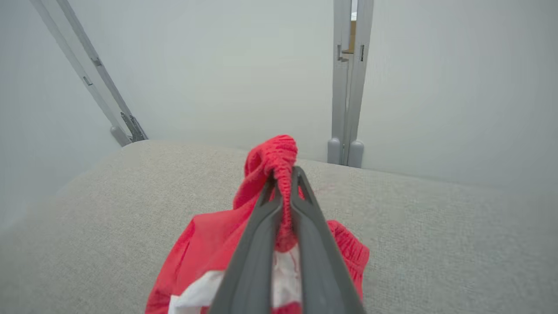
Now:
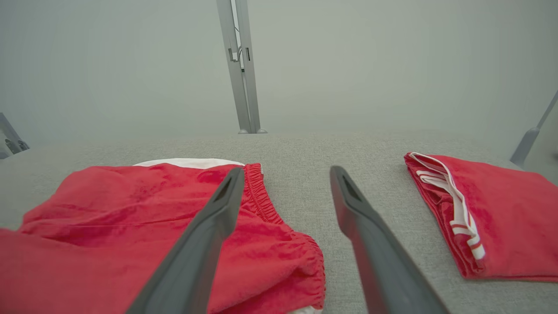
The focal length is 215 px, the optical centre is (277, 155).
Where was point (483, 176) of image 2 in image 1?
out of view
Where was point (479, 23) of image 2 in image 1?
out of view
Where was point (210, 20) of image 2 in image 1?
[322, 8]
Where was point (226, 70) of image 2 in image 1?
[330, 70]
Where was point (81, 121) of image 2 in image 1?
[178, 103]
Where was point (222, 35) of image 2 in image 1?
[332, 27]
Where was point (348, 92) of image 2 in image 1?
[497, 116]
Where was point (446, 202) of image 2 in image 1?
out of view
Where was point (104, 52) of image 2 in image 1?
[202, 40]
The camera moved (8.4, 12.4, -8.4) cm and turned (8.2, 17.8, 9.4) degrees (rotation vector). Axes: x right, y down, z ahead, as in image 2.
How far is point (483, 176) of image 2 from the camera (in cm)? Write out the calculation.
Same point in image 1: out of view, so can't triangulate
Depth by eye: about 25.4 cm
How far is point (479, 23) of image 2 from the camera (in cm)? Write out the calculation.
Same point in image 1: out of view, so can't triangulate
Depth by eye: about 54.8 cm
